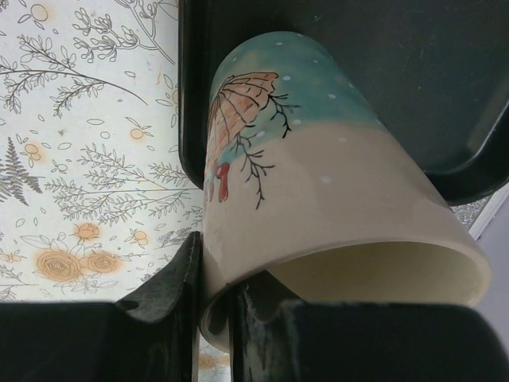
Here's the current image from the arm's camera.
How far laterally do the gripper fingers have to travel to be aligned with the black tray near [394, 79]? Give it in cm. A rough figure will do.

12 centimeters to the right, approximately.

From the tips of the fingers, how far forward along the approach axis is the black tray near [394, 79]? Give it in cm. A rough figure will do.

About 12 centimeters, forward only.

